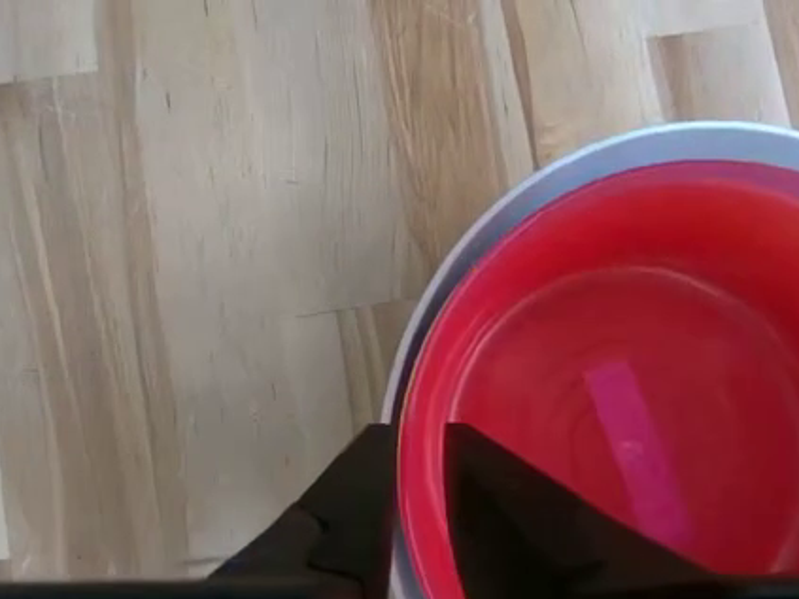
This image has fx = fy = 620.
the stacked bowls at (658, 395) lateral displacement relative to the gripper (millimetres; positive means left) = -62
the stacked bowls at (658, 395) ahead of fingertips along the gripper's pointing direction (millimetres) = 43
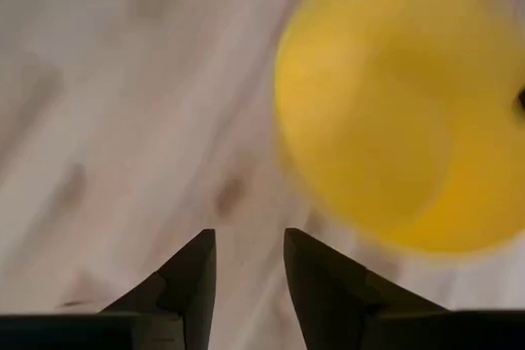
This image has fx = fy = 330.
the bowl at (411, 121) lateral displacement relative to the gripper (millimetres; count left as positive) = -82
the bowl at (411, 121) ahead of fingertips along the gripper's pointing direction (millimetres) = 68
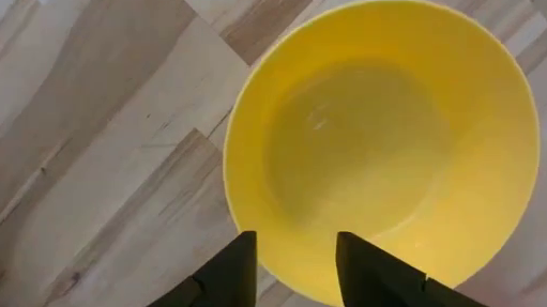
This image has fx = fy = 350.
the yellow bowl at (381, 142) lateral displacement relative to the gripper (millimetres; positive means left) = -50
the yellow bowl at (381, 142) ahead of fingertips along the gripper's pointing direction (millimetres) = 80
